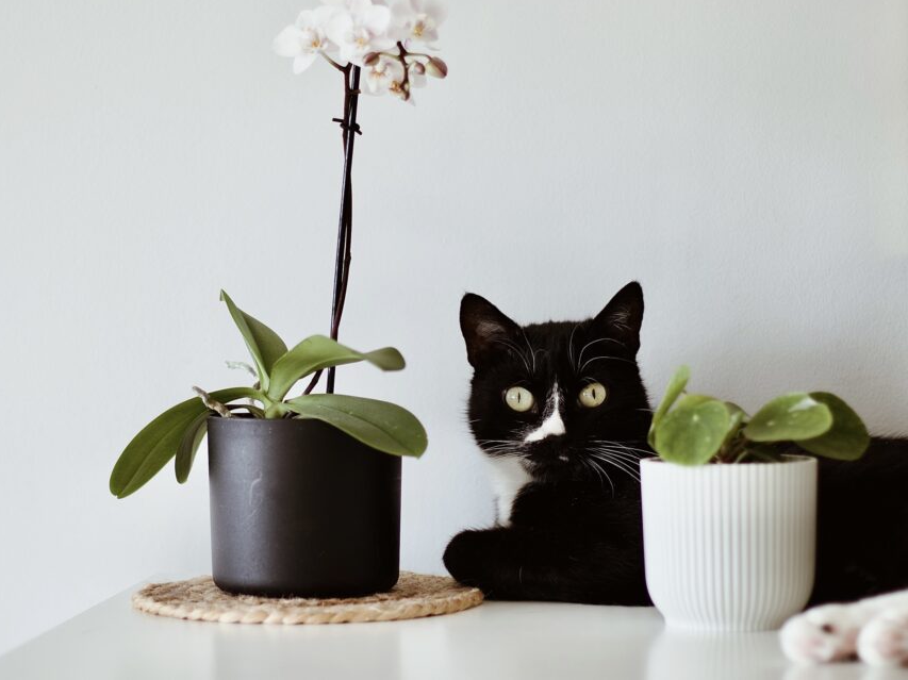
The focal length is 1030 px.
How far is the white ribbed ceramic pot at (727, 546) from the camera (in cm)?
83.2
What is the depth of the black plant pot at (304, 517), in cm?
97.7
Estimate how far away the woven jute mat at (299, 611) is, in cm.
95.9
